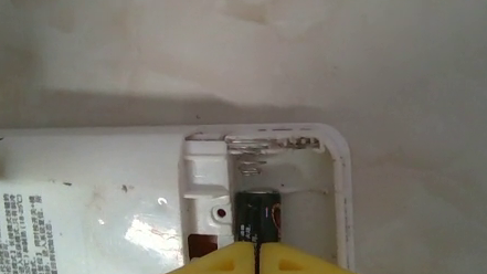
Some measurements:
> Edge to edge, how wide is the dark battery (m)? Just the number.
0.010
